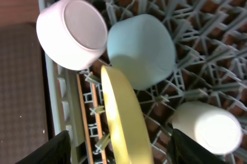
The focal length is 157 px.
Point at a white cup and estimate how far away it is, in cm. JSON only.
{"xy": [206, 127], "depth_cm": 19.8}
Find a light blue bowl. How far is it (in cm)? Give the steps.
Pixel: (140, 48)
Opposite edges: (125, 19), (157, 83)
Size in pixels = √((157 − 125)² + (83 − 19)²) = 72 px
True size ≈ 10.4 cm
Distance = focal length × true size ÷ size in pixels = 157 × 10.4 ÷ 72 = 22.7 cm
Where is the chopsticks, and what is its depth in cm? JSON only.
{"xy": [82, 106], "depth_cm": 31.0}
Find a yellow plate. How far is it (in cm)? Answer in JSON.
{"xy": [121, 96], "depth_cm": 13.8}
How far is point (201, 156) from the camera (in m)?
0.062
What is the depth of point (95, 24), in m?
0.257
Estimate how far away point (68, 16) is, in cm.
22.1
